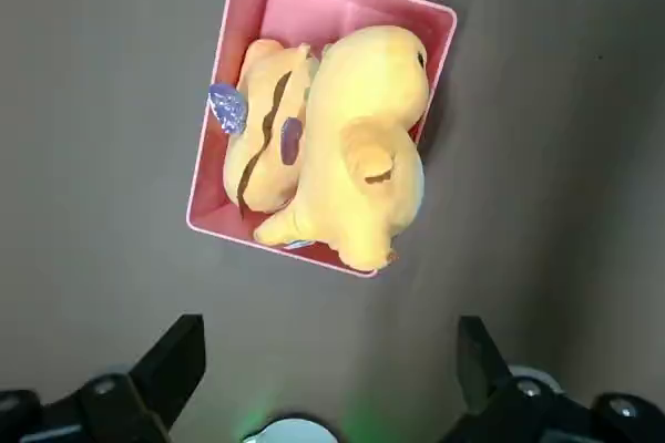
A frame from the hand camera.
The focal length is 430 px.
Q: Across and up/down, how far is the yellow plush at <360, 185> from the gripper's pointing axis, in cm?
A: right 0.8, up 2.0
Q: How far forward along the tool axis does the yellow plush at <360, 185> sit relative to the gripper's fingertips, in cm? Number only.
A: 22.8
